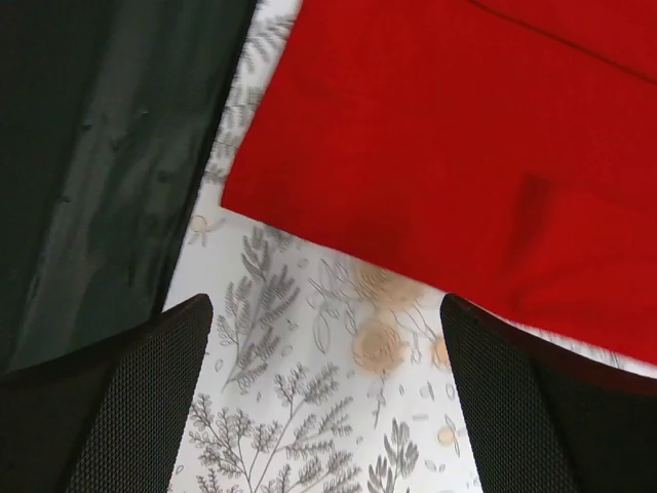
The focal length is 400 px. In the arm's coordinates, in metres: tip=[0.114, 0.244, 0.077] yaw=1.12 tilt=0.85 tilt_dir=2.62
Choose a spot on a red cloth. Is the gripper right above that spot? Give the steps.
Red cloth: at (450, 144)
Where the gripper would land: (317, 284)
Gap right in the picture ≈ 0.069 m
Gap up in the picture ≈ 0.075 m
Picture right, in the arm's axes = (cos(yaw), sin(yaw)) = (cos(1.12), sin(1.12)) = (0.436, 0.900)
Picture up, in the arm's axes = (-sin(yaw), cos(yaw)) = (-0.900, 0.436)
Move = gap right * picture right + gap up * picture up = 0.069 * (0.436, 0.900) + 0.075 * (-0.900, 0.436) = (-0.037, 0.095) m
Target = tip + move = (0.114, 0.244) + (-0.037, 0.095) = (0.077, 0.339) m
Length of the move = sqrt((-0.037)^2 + 0.095^2) = 0.102 m
Lined up (within 0.02 m)? 0.102 >= 0.02, so no
